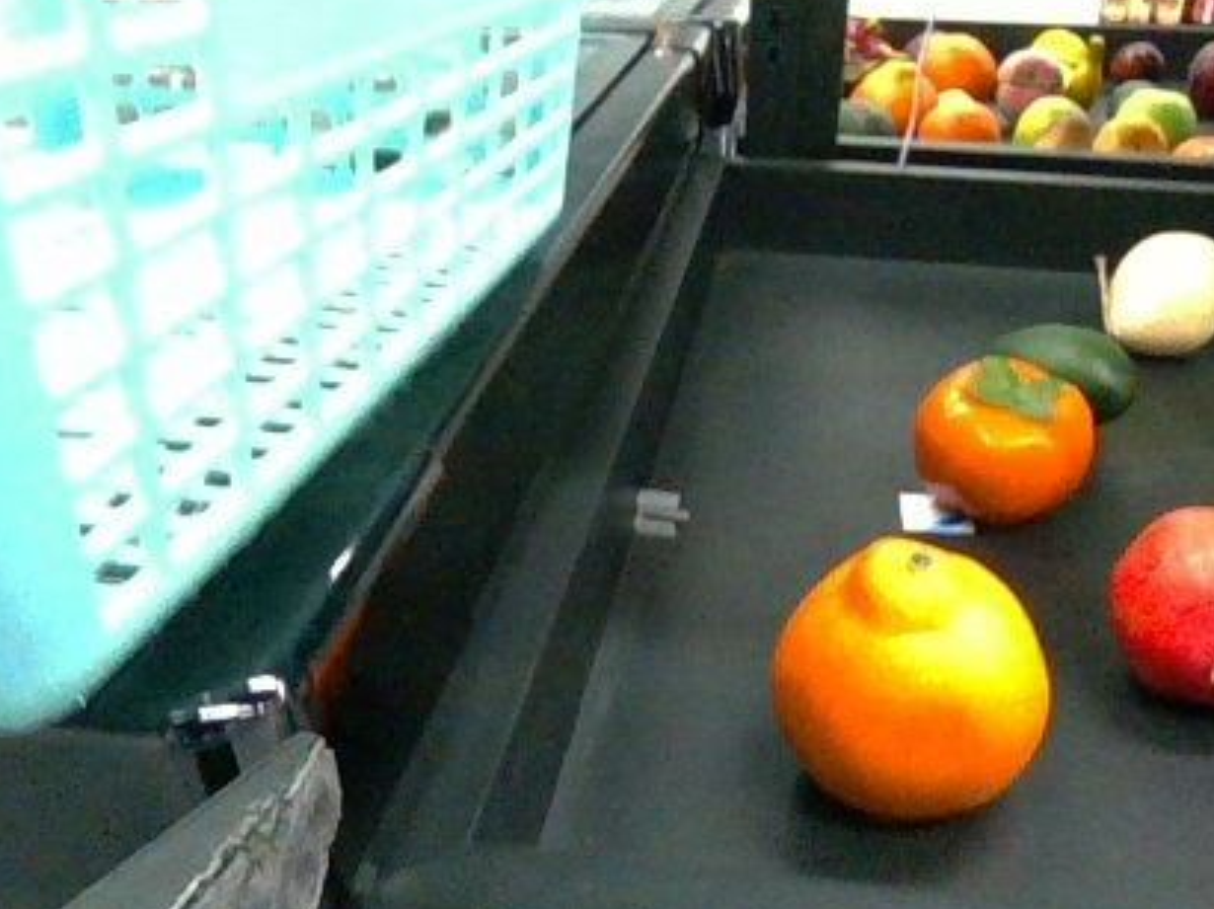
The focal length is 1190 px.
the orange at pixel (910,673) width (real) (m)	0.10
